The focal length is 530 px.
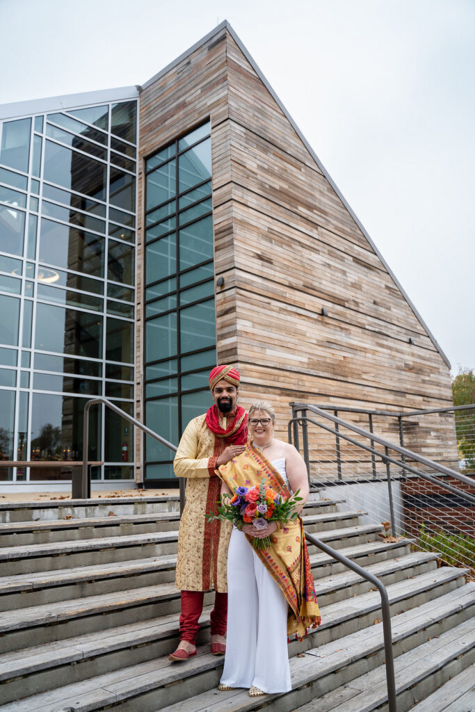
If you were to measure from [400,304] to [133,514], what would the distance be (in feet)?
34.7

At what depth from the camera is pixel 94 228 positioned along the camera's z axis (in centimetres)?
1209

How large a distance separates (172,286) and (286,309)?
2529 mm

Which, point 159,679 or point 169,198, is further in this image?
point 169,198

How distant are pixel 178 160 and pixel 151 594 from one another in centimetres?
1000

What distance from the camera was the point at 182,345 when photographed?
34.8ft

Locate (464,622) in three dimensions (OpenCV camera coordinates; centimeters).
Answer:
(211, 247, 492)

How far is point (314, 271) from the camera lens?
37.2ft

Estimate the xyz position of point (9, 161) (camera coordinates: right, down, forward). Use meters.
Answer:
(-4.66, -3.97, 10.85)

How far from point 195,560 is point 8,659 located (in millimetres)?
1133

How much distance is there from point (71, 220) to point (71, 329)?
256 cm

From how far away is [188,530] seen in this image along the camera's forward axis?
11.1ft

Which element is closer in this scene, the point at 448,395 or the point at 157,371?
the point at 157,371

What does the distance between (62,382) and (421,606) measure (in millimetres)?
7998

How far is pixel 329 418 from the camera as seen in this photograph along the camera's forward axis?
18.5ft

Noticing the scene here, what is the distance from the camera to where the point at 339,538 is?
575 centimetres

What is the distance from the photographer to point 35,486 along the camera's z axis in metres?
9.77

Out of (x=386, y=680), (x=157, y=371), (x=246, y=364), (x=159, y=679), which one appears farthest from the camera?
(x=157, y=371)

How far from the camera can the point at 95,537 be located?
15.2 ft

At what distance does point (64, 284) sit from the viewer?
37.0ft

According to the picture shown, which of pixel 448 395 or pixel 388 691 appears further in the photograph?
pixel 448 395

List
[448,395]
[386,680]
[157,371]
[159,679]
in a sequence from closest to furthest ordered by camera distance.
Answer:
[159,679]
[386,680]
[157,371]
[448,395]

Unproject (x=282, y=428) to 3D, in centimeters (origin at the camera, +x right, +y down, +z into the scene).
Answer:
(80, 129, 944)
